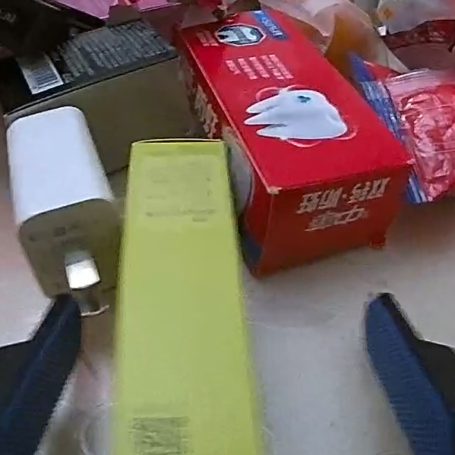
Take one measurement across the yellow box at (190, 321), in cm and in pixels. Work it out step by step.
Real span ~ 2.8 cm
Edges: (115, 327), (245, 318)
Apparent span = sqrt((245 - 115)**2 + (327 - 318)**2) = 130 px
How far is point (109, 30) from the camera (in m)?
0.17
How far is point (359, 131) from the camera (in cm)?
13.7
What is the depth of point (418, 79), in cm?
16.1
